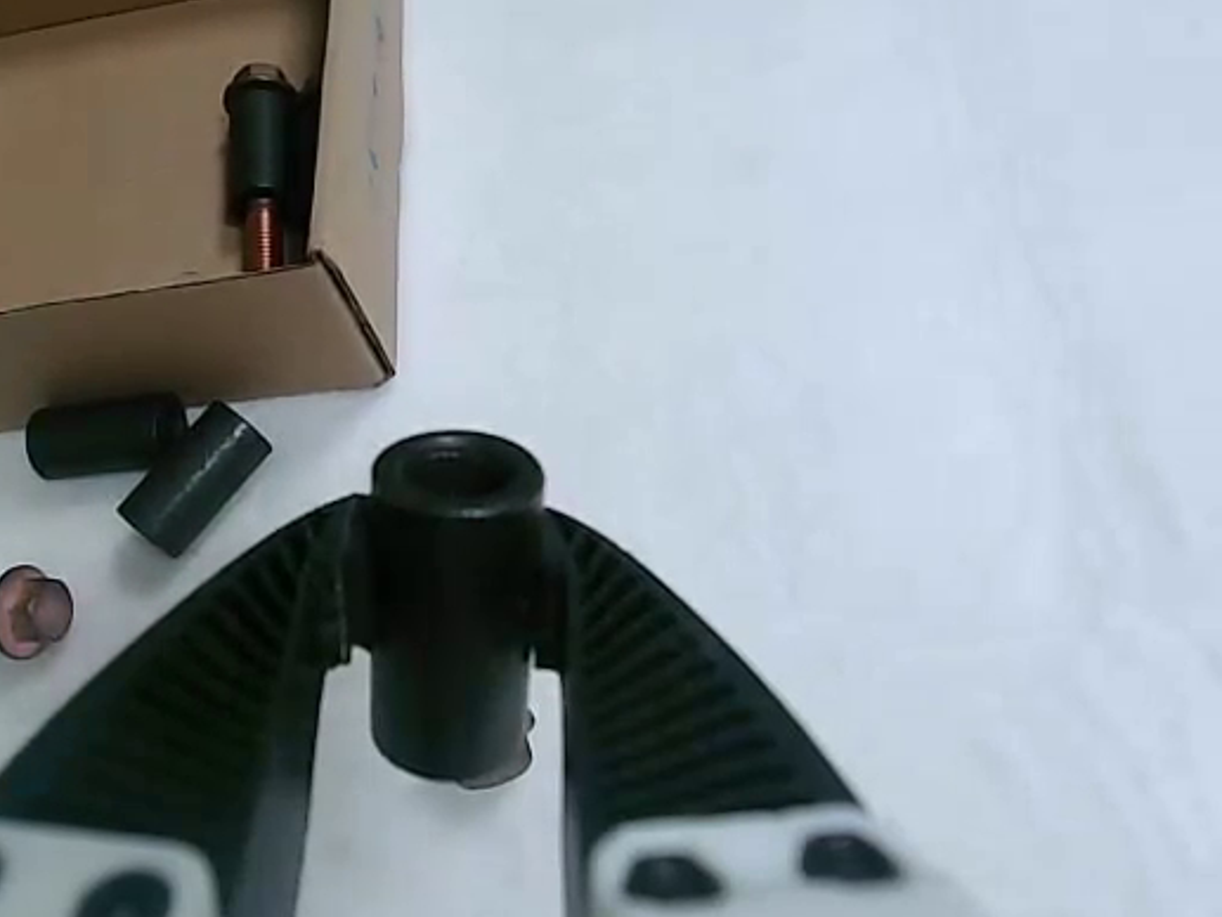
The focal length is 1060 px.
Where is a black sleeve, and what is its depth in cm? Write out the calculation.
Position in the image: (459, 603)
Endpoints: (455, 431), (455, 783)
Apparent span = 783 − 431 = 352 px
Physical span ≈ 4.5 cm
Distance from the camera = focal length × physical span / apparent span = 1060 × 4.5 / 352 = 13.6 cm
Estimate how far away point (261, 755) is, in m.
0.089
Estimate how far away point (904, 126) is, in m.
0.266
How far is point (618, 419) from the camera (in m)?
0.244
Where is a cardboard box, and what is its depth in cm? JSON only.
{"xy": [67, 367], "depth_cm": 25.0}
